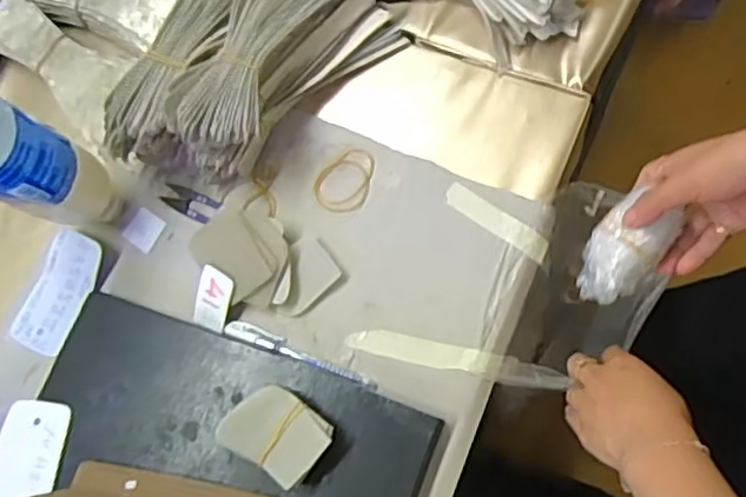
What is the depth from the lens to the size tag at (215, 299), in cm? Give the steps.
Edge pixels: (220, 270), (206, 328)
True size across the line of sight ≈ 4.8 cm
Size in the image = sqrt((220 - 206)^2 + (328 - 270)^2) = 60 px
Focal length ≈ 720 px
Distance = focal length * true size / size in the image = 720 * 4.8 / 60 = 57.6 cm
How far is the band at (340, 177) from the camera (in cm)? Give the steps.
Edge pixels: (344, 150), (344, 213)
True size across the line of sight ≈ 5.3 cm
Size in the image = 213 - 150 = 63 px
Distance = focal length * true size / size in the image = 720 * 5.3 / 63 = 60.6 cm
